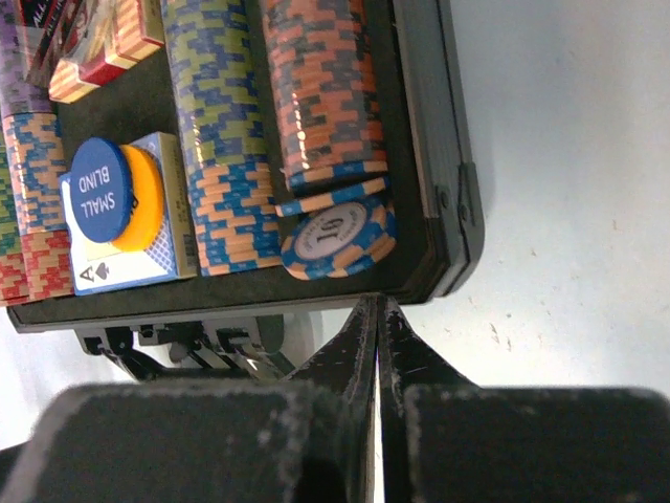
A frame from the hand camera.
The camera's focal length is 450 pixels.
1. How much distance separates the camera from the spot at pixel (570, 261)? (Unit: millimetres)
That's 163 millimetres.
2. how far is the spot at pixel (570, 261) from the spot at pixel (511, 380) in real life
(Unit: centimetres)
approx 5.5 centimetres
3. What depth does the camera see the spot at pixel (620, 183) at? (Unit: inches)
It's 6.0 inches away.
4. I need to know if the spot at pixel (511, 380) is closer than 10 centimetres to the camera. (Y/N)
N
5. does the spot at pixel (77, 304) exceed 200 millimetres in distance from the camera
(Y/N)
Y
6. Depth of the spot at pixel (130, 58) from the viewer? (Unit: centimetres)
22.0 centimetres or so.
